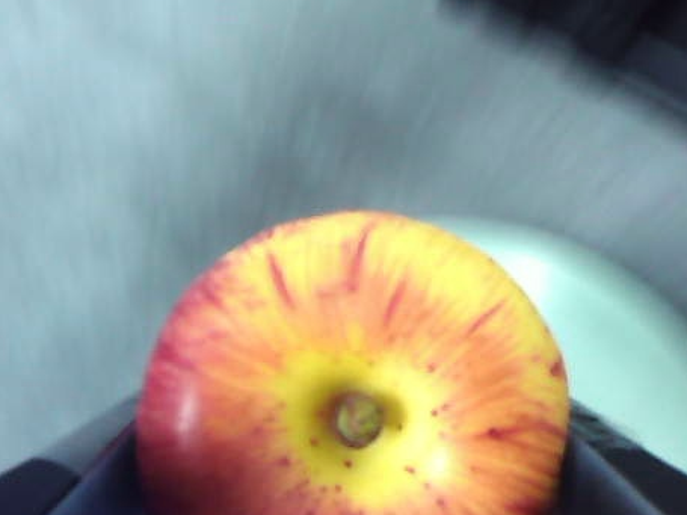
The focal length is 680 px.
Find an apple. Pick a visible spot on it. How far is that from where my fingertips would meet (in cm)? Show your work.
Where the fingertips would meet: at (346, 395), depth ≈ 13.4 cm
Apple: at (354, 405), depth ≈ 10.0 cm
Ahead = object depth - fingertip depth = 10.0 - 13.4 = -3.4 cm
Right of the fingertips ≈ 0.1 cm
Down from the fingertips ≈ -0.5 cm
Total distance = √(ahead² + right² + down²) = √((-3.4)² + 0.1² + (-0.5)²) = 3.4 cm
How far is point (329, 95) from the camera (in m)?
0.330
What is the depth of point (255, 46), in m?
0.351
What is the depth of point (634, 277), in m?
0.267
